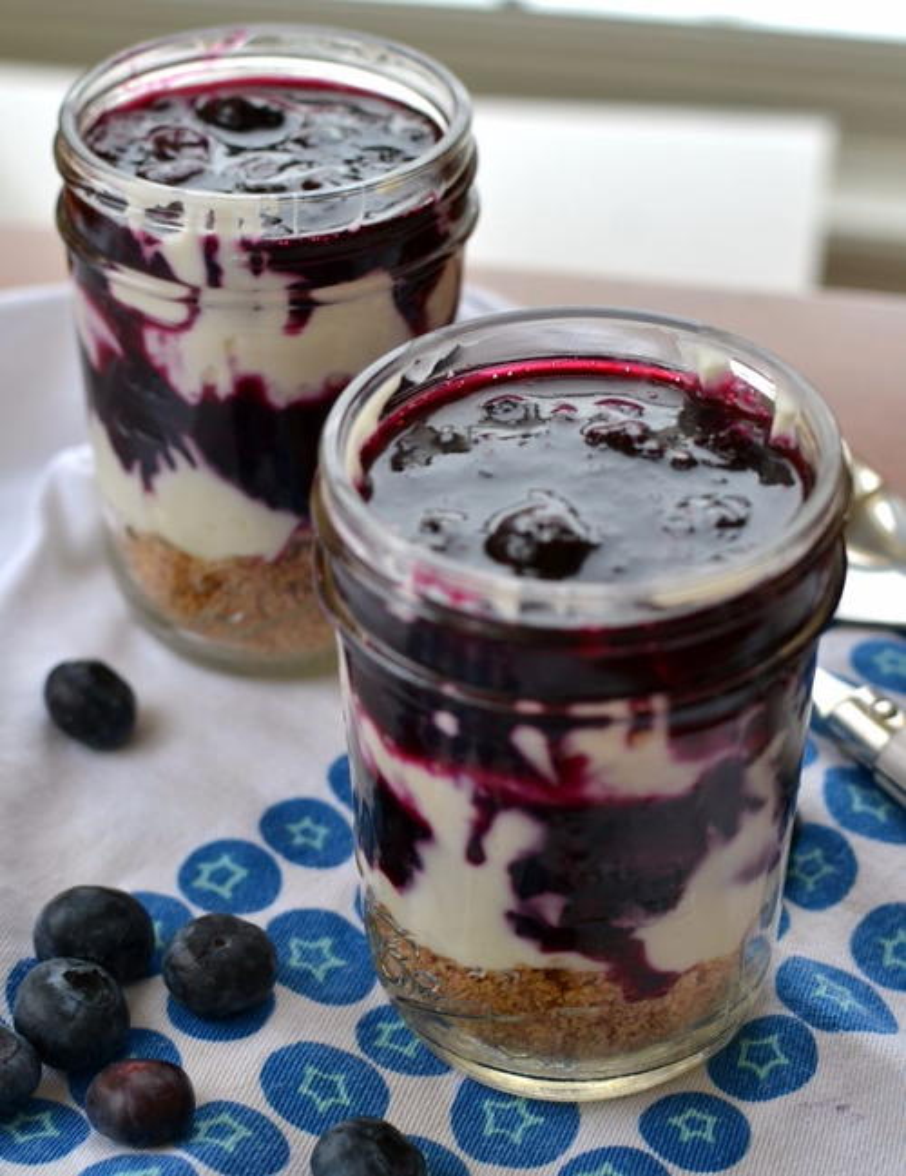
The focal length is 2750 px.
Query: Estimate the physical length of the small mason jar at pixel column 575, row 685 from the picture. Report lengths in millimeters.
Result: Roughly 106 mm.
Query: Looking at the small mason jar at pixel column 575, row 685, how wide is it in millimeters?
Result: Roughly 63 mm.
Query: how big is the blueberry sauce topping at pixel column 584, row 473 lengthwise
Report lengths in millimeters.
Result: Roughly 59 mm.
